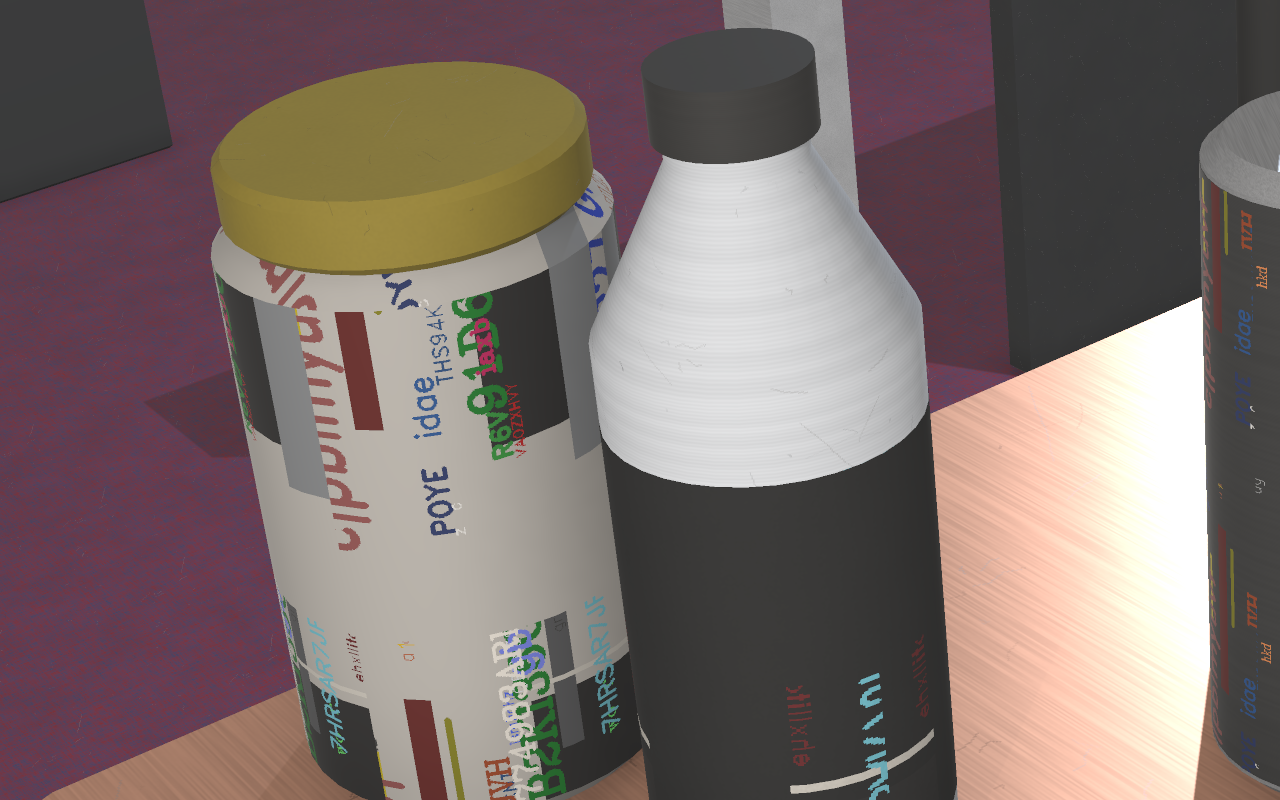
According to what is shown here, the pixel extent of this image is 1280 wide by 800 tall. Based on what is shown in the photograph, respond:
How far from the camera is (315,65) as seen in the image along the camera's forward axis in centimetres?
375.4

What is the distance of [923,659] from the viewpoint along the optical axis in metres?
0.523

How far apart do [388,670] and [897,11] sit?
3.198m

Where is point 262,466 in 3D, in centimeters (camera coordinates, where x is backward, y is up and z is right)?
(-56.2, -1.3, -7.5)

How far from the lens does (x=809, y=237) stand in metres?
0.487

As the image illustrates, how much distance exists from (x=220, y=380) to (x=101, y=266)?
37.1 centimetres

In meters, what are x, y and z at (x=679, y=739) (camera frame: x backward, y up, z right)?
(-0.527, -0.063, 0.007)

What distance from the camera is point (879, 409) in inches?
19.43

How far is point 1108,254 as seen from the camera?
9.025 feet

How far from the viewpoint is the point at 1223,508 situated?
54.1cm

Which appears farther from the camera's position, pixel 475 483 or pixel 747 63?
pixel 475 483

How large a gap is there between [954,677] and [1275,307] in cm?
13.7

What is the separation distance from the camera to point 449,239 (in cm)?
52.3

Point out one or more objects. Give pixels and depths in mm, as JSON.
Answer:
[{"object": "bottle", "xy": [769, 454], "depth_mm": 489}]

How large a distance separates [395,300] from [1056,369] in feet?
0.844

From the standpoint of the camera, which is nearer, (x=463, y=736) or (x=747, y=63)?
(x=747, y=63)

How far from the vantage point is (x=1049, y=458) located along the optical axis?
2.268ft
